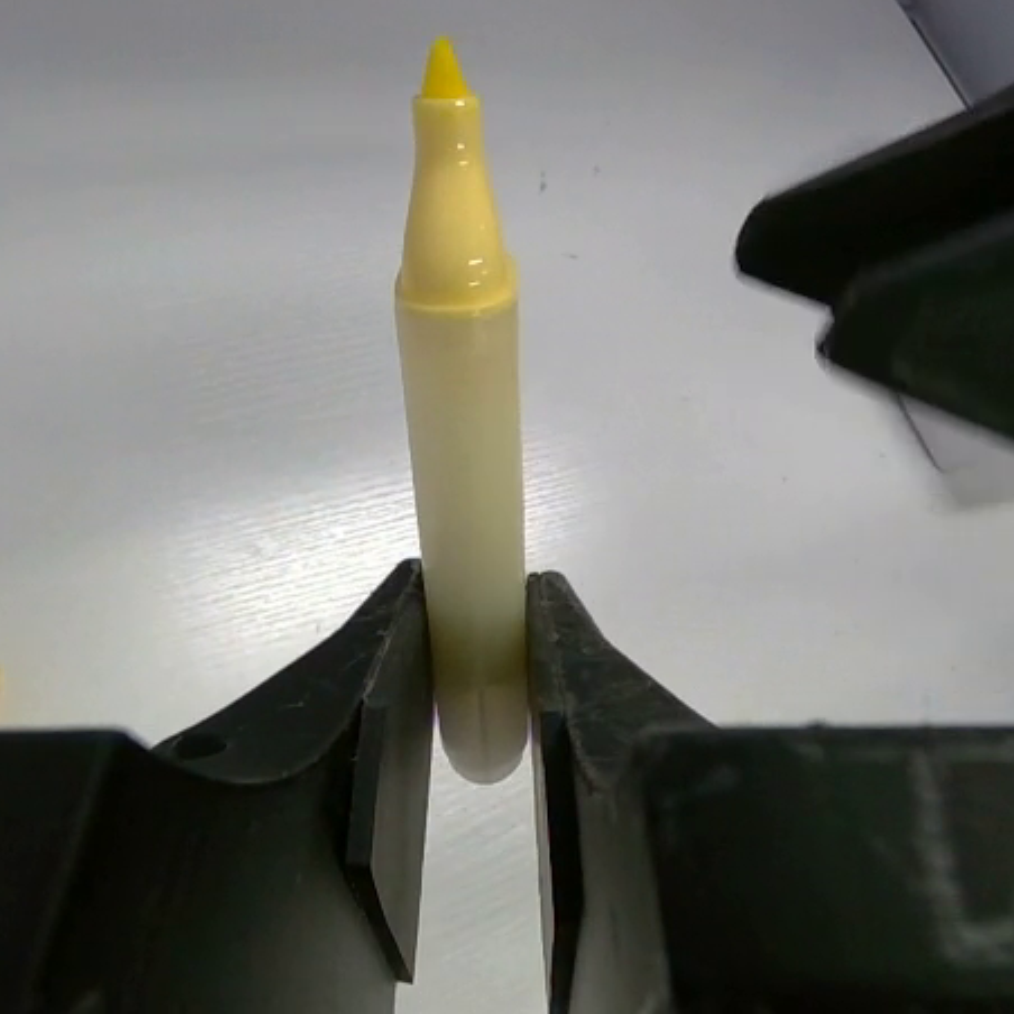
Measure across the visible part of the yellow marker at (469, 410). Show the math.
Real size ≈ 1.3 cm
Endpoints: (407, 414), (517, 407)
Size in pixels = √((517 − 407)² + (414 − 407)²) = 110 px
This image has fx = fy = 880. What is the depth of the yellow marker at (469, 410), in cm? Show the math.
Distance = focal length × real size / size in pixels = 880 × 1.3 / 110 = 10.4 cm
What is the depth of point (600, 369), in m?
0.489
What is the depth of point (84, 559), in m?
0.350
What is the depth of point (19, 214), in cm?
39.9
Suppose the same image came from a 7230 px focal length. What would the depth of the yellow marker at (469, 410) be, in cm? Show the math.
Distance = focal length × real size / size in pixels = 7230 × 1.3 / 110 = 85.4 cm
